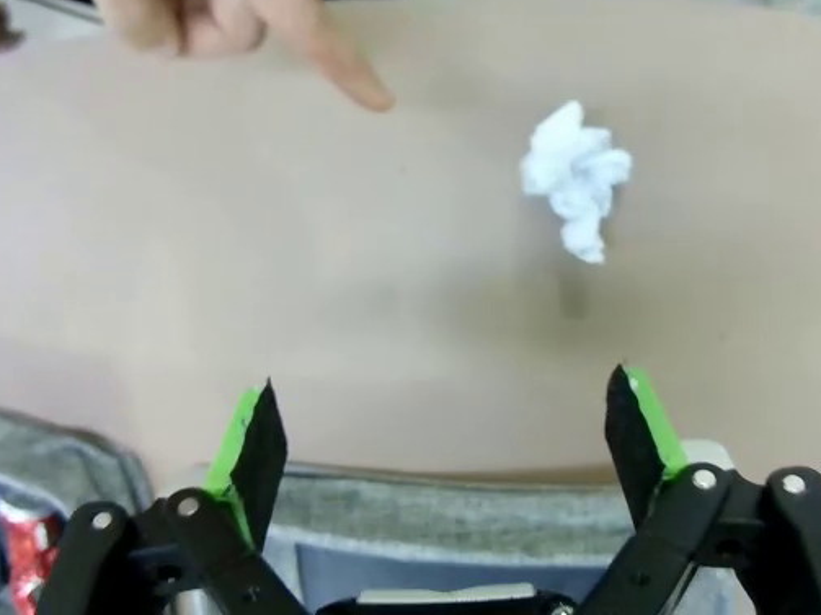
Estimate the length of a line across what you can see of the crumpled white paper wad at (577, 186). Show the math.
Real size ≈ 4.6 cm
Edge pixels: (552, 208), (622, 149)
Size in the image = sqrt((622 - 552)^2 + (208 - 149)^2) = 92 px
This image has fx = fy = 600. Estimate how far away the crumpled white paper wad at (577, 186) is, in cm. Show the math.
Depth = focal length * real size / size in the image = 600 * 4.6 / 92 = 30.0 cm
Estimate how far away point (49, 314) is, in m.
0.366
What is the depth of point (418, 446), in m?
0.322
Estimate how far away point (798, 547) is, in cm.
7.3
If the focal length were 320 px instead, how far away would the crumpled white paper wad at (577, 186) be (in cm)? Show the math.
Depth = focal length * real size / size in the image = 320 * 4.6 / 92 = 16.0 cm
